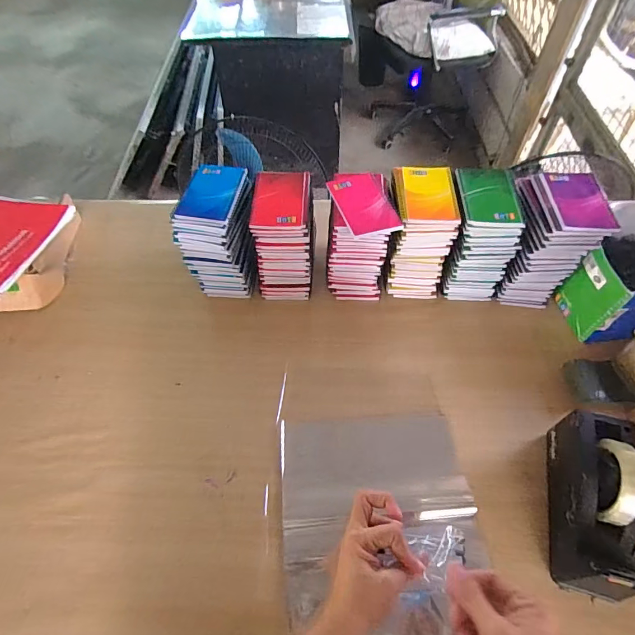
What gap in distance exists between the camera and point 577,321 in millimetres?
727

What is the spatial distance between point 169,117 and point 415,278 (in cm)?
223.1

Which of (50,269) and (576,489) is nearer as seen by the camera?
(576,489)

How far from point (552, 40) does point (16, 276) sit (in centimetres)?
224.5

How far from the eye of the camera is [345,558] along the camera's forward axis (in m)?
0.400

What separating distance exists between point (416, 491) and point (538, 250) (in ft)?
1.393

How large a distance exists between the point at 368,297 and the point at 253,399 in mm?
289

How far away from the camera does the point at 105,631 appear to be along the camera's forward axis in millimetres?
472

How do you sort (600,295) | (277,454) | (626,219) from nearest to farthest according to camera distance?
(277,454) → (600,295) → (626,219)

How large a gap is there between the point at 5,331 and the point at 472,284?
0.849m

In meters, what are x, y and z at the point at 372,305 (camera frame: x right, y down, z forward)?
(0.107, -0.023, 0.791)

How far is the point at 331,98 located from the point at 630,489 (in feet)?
7.007

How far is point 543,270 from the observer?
703 mm

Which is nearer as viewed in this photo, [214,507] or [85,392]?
[214,507]

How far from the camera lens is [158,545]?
51.6cm

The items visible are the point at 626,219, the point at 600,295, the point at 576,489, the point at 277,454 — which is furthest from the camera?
the point at 626,219

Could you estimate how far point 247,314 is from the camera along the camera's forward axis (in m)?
0.771

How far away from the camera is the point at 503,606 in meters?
0.330

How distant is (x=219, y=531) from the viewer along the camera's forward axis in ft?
1.751

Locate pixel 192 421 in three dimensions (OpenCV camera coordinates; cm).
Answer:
(-19.9, 16.6, 64.5)

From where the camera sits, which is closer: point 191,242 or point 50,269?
point 191,242

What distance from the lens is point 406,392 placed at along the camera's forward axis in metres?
0.669

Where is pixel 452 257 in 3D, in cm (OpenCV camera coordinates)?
(23.1, -10.3, 69.3)
